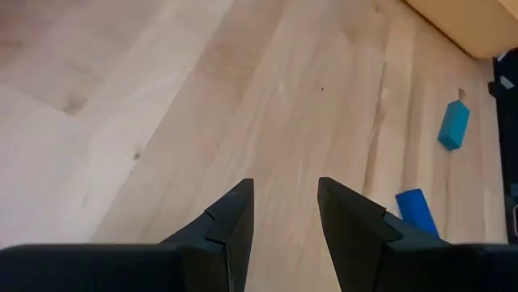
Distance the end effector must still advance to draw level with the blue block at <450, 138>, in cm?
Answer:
20.3 centimeters
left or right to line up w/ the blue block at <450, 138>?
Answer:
right
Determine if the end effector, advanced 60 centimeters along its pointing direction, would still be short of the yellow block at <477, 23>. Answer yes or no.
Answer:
no
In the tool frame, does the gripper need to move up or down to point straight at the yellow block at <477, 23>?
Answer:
up
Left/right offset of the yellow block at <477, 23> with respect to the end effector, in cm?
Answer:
right: 29.9 centimeters
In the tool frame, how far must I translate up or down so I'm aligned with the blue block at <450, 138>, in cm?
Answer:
down: 4.0 centimeters
